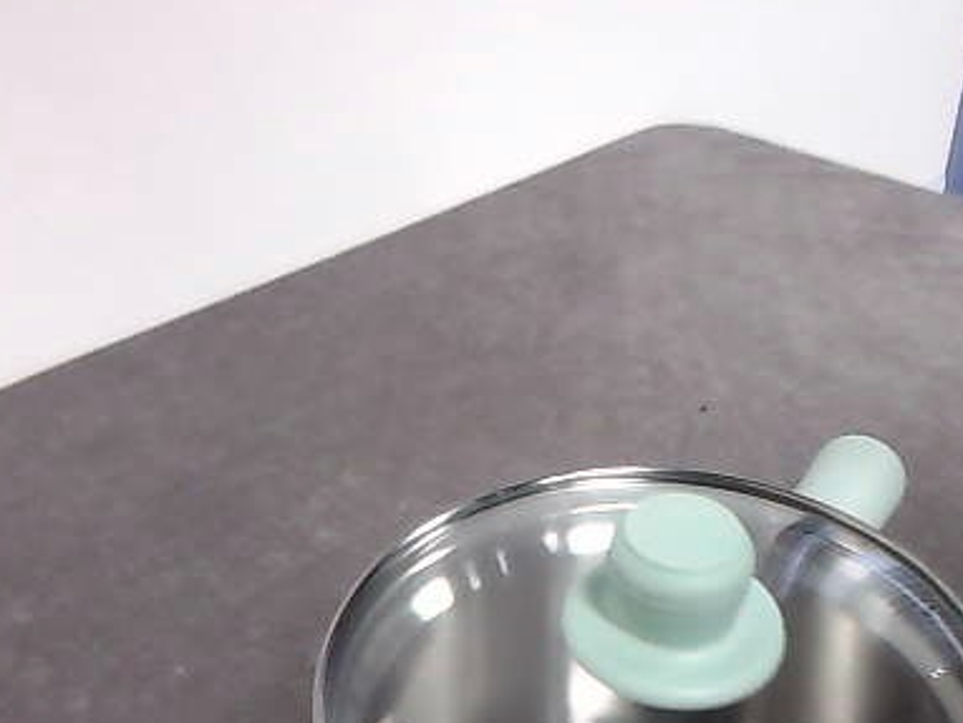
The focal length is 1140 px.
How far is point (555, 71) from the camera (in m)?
0.835
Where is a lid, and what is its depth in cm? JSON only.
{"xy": [586, 648], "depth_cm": 24.9}
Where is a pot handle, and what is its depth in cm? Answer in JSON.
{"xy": [855, 477], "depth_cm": 37.0}
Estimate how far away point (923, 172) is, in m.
1.389
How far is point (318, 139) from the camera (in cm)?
70.2
